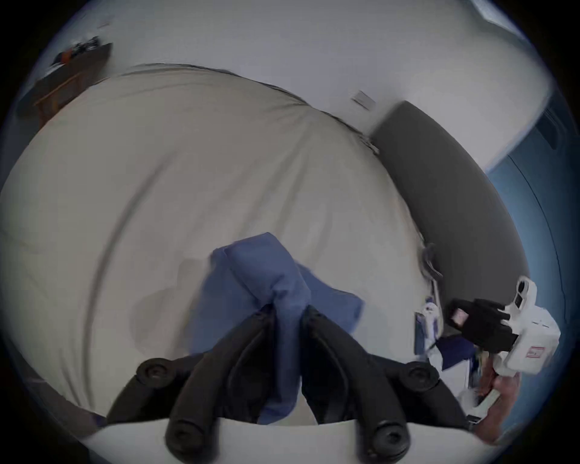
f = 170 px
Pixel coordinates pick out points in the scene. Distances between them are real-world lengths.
Input: If I drew a straight line from the spot at pixel (351, 242) to the spot at pixel (355, 248), how long would it be? Round it.
Output: 2 centimetres
Input: Is the spot at pixel (381, 349) less than 21 centimetres away from where the picture was taken?
Output: no
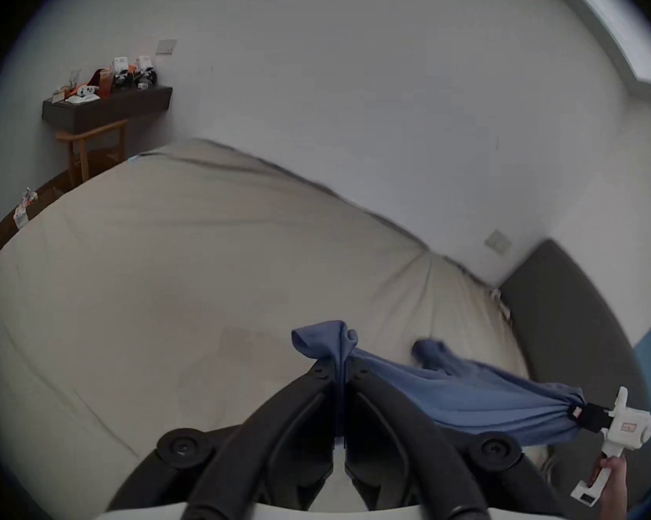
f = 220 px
Input: If I drew a straight line from the spot at pixel (416, 165) to the spot at pixel (450, 232), how long would it be? Round it.
Output: 40 centimetres
Input: Is the spot at pixel (195, 174) less than 30 centimetres away from where the picture was taken?
Output: no
